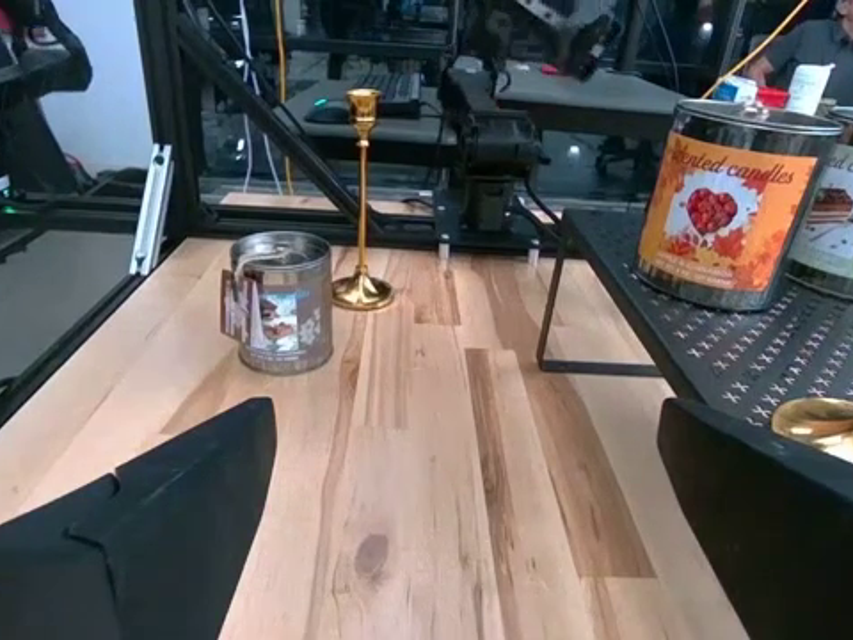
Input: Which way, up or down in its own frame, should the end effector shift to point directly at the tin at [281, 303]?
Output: Down.
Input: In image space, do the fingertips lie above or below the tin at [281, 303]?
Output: Below.
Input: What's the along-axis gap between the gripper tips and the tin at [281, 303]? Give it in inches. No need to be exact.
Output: 12 inches.
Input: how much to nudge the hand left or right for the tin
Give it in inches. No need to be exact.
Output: 5 inches left.
